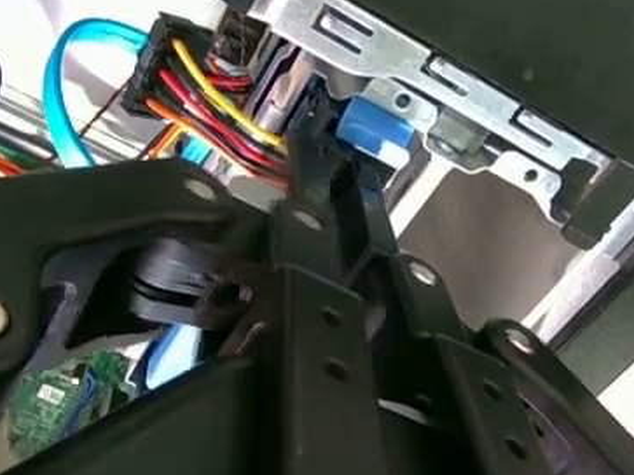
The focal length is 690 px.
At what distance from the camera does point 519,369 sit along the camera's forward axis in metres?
0.11

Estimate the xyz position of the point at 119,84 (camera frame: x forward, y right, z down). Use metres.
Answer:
(0.306, -0.089, -0.069)

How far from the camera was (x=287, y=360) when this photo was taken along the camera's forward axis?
82mm

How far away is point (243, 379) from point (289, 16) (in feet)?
0.24

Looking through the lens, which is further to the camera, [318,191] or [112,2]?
[112,2]

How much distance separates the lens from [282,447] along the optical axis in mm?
71

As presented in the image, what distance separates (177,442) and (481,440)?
0.121ft

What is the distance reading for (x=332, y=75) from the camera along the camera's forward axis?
153 millimetres

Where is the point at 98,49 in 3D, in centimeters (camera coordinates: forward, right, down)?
(29.6, -9.6, -8.3)

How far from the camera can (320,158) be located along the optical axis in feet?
0.49

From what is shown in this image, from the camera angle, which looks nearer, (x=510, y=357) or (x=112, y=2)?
(x=510, y=357)

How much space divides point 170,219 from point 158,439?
3.8cm

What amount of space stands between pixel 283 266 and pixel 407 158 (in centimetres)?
6.0

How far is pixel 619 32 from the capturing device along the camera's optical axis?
0.427 ft

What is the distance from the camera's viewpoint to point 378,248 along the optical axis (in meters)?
0.13

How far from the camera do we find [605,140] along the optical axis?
14.1 centimetres

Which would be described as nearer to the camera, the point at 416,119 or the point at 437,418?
the point at 437,418

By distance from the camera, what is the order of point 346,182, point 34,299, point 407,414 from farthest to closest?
1. point 346,182
2. point 407,414
3. point 34,299

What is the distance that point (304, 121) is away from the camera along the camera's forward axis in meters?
0.16

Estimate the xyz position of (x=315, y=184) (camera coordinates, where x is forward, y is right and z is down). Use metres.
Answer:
(0.137, 0.000, -0.011)

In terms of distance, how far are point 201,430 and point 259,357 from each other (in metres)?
0.02

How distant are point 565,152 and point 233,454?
4.08 inches

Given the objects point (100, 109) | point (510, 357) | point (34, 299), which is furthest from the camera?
point (100, 109)
